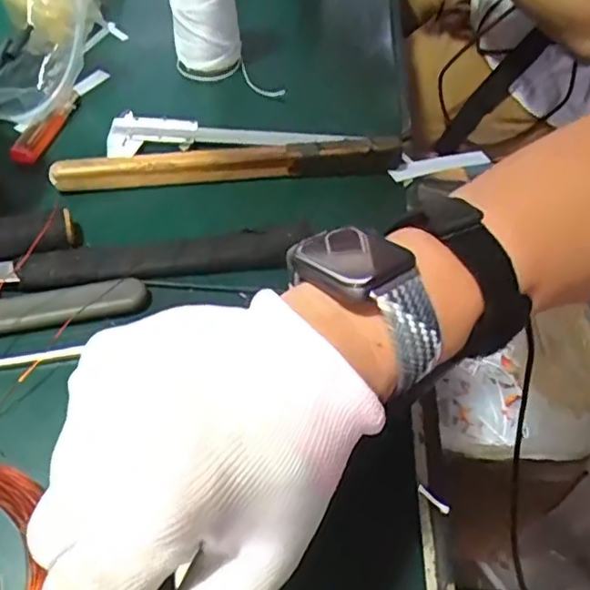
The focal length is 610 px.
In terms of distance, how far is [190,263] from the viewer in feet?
1.34

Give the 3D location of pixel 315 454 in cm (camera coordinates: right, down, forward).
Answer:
(0.6, 5.0, 19.2)

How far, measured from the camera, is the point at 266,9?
0.84 metres

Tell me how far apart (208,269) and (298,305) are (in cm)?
19.3

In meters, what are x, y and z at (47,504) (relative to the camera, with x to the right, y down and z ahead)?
(-0.078, 0.066, 0.193)

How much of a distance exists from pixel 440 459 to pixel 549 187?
453 mm

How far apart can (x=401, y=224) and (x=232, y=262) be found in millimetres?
181

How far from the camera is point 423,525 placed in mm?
330

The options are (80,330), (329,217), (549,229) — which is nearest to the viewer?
(549,229)

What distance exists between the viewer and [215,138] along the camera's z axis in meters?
0.50

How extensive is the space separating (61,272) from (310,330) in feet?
0.82

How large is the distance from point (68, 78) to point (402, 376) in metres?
0.42

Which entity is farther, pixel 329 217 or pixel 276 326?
pixel 329 217

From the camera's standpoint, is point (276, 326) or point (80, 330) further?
point (80, 330)

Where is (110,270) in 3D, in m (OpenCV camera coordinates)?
(-0.124, -0.016, 0.412)

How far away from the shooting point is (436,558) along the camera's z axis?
1.042 ft

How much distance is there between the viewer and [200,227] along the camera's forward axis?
0.48m

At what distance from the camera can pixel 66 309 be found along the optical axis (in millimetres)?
390

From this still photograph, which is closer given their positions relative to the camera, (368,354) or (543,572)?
(368,354)

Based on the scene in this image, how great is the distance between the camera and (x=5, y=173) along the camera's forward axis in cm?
48.6

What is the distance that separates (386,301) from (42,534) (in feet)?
0.44

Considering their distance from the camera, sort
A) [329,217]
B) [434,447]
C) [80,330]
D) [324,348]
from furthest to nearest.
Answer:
[434,447], [329,217], [80,330], [324,348]

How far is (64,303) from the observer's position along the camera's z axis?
393 millimetres
